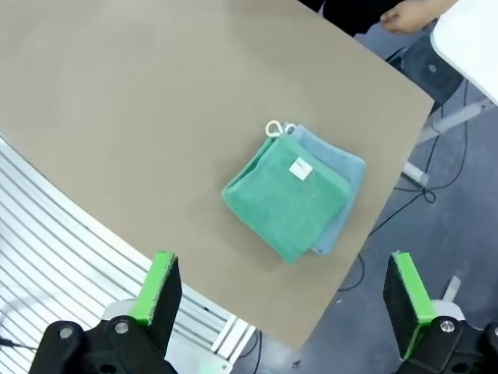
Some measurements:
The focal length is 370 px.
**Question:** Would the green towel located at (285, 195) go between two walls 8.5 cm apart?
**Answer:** No

